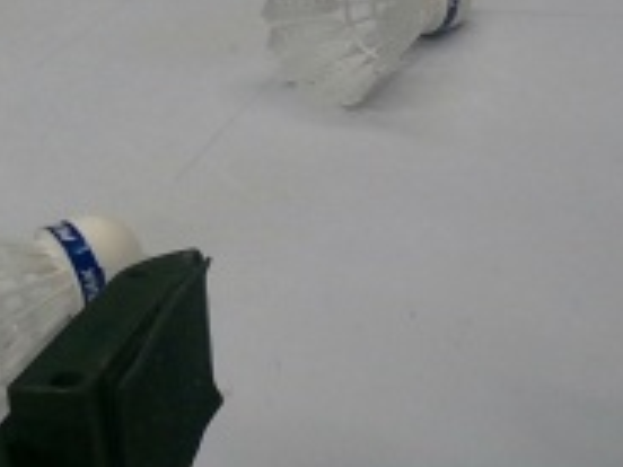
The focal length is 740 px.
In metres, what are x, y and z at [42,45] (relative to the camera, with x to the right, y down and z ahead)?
(-0.123, -0.086, 0.360)

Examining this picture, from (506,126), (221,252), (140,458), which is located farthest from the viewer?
(506,126)

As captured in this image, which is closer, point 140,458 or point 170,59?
point 140,458

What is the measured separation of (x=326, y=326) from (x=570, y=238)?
70 millimetres

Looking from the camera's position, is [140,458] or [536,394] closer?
[140,458]

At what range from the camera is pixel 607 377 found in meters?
0.156

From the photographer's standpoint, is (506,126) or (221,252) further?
(506,126)

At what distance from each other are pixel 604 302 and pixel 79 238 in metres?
0.131

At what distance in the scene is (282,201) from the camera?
22.9cm

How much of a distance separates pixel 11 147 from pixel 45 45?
0.090 m

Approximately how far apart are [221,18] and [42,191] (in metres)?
0.132

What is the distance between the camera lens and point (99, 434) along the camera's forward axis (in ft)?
0.226

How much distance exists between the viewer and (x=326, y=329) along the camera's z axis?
0.602ft

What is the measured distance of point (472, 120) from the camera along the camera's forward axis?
0.808ft

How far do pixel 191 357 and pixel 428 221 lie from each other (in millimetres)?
127

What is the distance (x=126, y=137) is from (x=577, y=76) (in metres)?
0.163

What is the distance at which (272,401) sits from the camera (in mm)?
170

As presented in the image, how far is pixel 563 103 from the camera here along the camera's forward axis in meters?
0.244

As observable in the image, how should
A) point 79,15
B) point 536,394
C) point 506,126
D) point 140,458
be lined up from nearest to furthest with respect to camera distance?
point 140,458 → point 536,394 → point 506,126 → point 79,15

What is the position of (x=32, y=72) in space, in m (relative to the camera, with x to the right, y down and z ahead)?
(-0.121, -0.070, 0.338)

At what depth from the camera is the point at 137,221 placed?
0.235 metres

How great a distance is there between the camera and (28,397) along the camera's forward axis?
0.225 feet

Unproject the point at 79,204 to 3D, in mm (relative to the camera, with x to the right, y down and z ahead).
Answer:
(-75, -9, 249)
